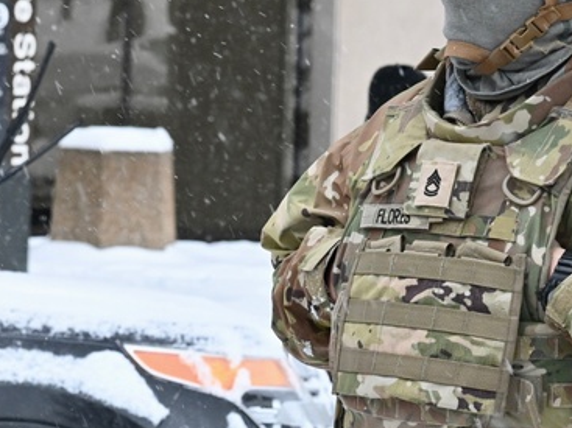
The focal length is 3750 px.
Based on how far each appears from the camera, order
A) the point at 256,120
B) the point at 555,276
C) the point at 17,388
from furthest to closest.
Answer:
1. the point at 256,120
2. the point at 17,388
3. the point at 555,276

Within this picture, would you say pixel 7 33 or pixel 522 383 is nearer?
pixel 522 383

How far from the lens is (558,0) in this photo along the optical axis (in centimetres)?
543

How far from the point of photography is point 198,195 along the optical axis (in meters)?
33.4

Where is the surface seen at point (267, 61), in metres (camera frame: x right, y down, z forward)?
(-0.16, -1.34, 33.00)

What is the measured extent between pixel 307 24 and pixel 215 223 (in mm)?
2037

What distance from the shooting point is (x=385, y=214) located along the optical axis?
549cm

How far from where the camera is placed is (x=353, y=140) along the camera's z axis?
19.6 feet

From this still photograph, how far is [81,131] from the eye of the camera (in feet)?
101

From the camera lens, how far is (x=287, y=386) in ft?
32.9

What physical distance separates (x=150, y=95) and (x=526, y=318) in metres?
27.5

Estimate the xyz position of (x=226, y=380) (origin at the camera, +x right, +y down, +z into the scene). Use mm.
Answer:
(-156, 441, 9912)

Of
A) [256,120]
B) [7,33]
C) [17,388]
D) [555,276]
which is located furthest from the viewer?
[256,120]

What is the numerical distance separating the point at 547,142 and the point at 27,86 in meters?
18.5

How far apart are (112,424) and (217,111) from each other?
23574 millimetres

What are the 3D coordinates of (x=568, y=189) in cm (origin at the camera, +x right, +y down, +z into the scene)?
(39, -3, 519)

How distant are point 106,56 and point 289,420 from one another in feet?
74.1

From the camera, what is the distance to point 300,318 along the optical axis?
5.89 meters

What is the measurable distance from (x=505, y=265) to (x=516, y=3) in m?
0.45

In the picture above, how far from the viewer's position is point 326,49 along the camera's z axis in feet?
99.9

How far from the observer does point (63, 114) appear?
106ft

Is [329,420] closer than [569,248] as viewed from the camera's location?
No

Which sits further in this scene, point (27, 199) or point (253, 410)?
point (27, 199)
